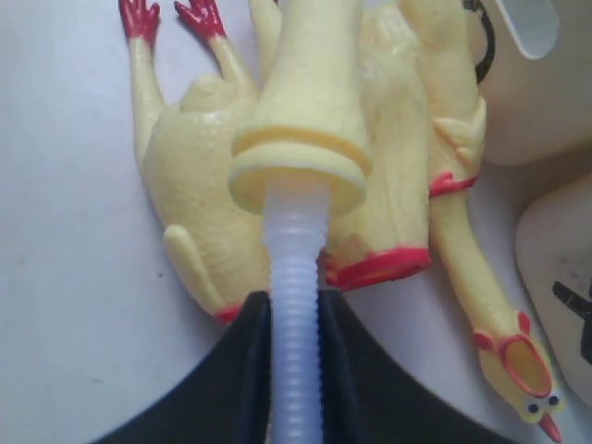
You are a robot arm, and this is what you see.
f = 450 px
[INFO] deeper of point (121, 41) and point (568, 28): point (121, 41)
[INFO] point (384, 295) depth estimate: 12 in
[INFO] depth to point (542, 22): 10 in
[INFO] point (481, 129) depth value: 11 in
[INFO] point (165, 166) depth estimate: 9 in
[INFO] measured depth of point (247, 283): 9 in
